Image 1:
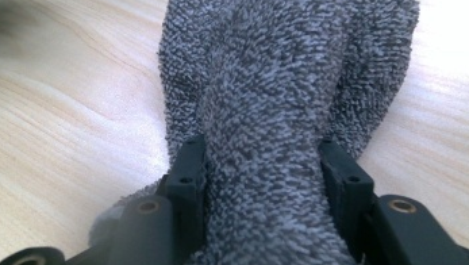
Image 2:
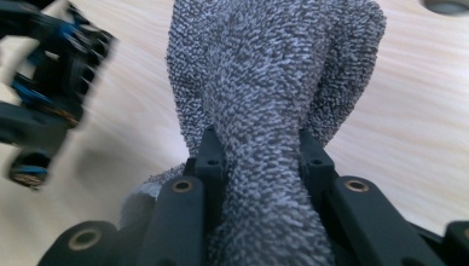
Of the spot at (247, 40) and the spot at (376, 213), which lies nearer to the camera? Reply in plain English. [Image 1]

The spot at (376, 213), it seems.

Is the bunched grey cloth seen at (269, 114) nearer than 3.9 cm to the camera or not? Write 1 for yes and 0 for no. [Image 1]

0

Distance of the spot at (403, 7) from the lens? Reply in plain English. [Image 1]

Around 9.7 cm.

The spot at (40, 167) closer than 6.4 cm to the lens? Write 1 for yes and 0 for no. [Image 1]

0

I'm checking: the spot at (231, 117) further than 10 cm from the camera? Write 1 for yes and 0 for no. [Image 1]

0

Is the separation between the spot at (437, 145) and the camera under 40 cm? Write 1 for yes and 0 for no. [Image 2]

1

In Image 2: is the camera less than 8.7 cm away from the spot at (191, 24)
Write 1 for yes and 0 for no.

0

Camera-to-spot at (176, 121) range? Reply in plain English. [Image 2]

Looks like 24.7 cm.

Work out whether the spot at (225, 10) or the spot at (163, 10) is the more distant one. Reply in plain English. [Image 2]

The spot at (163, 10) is more distant.

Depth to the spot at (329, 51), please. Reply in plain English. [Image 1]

It's about 8.5 cm away.

